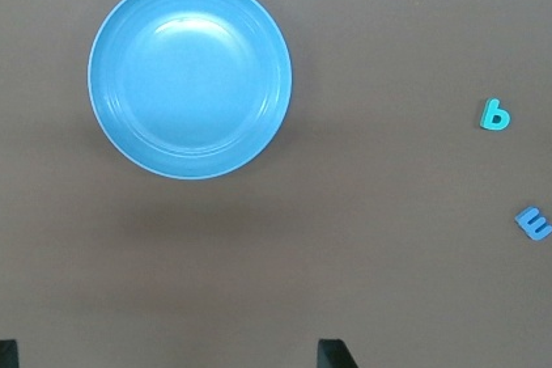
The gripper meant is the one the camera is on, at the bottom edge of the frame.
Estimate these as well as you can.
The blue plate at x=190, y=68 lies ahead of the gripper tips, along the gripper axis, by 355 mm.
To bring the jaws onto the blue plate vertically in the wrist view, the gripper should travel 122 mm up.
